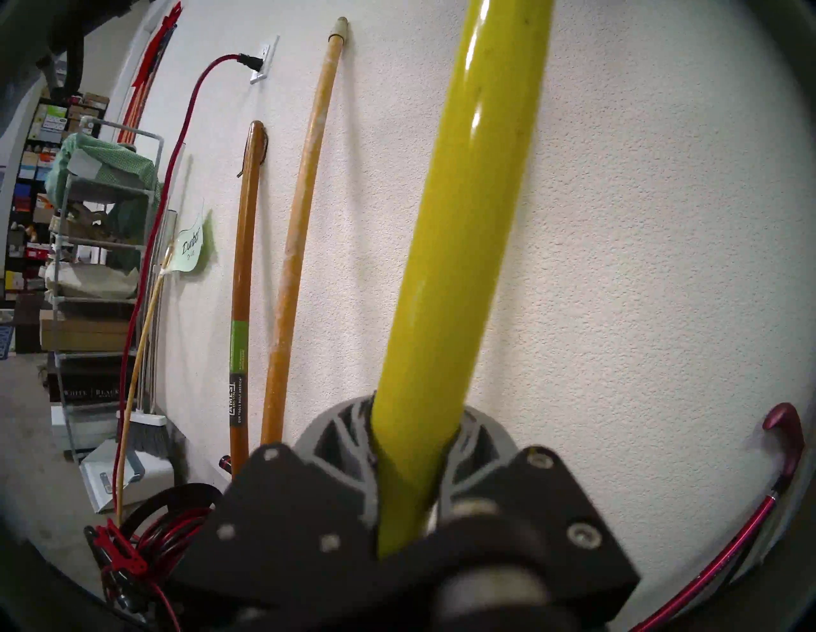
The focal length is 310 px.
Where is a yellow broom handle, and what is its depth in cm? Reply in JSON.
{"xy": [488, 117], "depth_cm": 8.2}
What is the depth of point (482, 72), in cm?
8.2
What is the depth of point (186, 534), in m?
0.46
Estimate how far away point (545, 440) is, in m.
0.33
